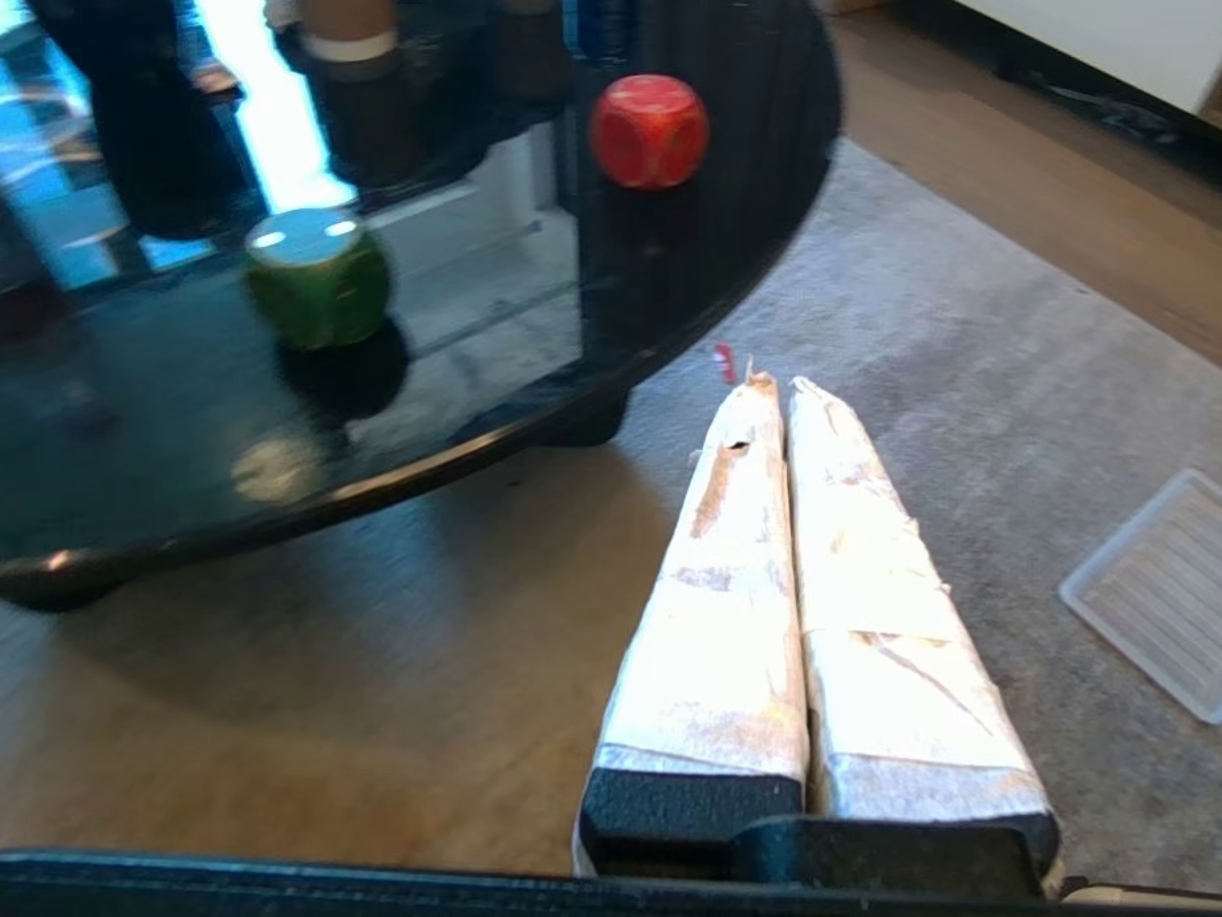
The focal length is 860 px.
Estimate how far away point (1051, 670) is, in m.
0.82
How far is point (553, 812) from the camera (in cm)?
69.8
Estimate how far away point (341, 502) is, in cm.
35.7
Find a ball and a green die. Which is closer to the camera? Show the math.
Ball: pixel (648, 116), depth ~ 46.9 cm
Green die: pixel (317, 278), depth ~ 37.3 cm
Compare the depths: 37.3 < 46.9
Closer: green die
